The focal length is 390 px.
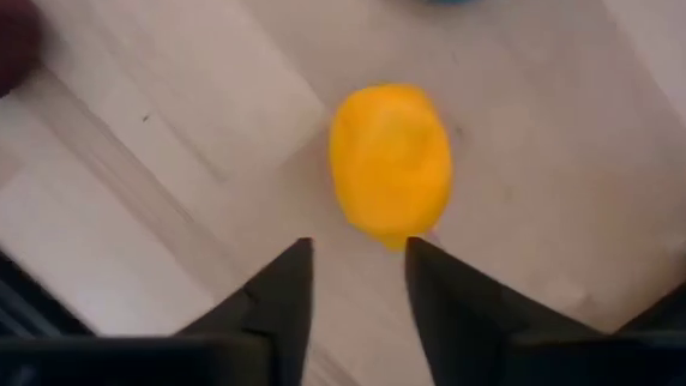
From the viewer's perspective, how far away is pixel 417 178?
0.523ft

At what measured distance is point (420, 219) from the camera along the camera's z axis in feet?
0.541

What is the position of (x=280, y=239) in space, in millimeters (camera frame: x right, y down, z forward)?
(-35, 25, 215)

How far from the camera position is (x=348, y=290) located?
0.227 m

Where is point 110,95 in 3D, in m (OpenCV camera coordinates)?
(-0.119, -0.050, 0.192)

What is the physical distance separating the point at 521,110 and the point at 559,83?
24 mm

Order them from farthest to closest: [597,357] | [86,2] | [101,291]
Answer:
1. [101,291]
2. [86,2]
3. [597,357]

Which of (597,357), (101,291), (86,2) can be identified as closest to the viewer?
(597,357)

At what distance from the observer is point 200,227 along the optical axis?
0.690 ft

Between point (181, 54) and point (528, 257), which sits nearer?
point (181, 54)

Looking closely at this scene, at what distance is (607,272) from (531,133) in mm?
100

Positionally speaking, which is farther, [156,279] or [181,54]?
[156,279]

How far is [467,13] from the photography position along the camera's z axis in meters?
0.195

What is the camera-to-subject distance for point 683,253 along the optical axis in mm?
235

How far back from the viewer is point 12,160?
19.6cm

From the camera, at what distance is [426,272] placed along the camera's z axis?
3.58 inches

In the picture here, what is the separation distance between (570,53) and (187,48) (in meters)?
0.195

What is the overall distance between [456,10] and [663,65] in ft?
0.374

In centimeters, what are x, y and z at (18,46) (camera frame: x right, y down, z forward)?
(-14.4, -6.5, 16.4)

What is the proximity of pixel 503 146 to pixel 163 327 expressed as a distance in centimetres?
21.6

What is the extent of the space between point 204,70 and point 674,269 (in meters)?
0.289

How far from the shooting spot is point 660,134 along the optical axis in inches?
8.52
